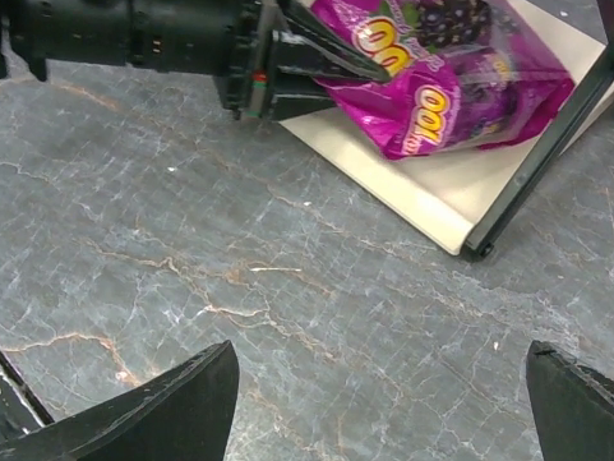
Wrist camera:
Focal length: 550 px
Input: How much space is there between your fingertips and the glossy purple grape-print candy bag at (478, 91), in centimetres? No need to be exact.
Output: 25cm
